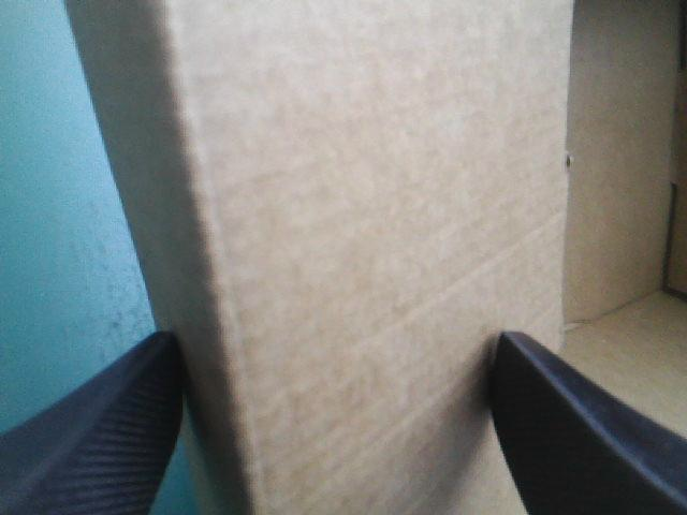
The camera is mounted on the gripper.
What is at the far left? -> It is a smooth teal-blue surface.
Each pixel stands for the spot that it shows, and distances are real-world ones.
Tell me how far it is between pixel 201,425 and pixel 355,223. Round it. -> 6 cm.
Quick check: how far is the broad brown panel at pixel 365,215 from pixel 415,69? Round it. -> 3 cm.
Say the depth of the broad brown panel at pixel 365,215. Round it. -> 9 cm.
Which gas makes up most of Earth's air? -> Nitrogen makes up most of Earth's air.
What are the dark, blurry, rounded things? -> They are the tips of the gripper's two fingers.
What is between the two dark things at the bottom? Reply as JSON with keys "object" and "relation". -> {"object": "cardboard panel", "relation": "between the two dark things"}
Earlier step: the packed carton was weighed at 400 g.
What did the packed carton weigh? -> The packed carton weighed 400 g.
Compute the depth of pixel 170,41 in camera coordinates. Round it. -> 7 cm.
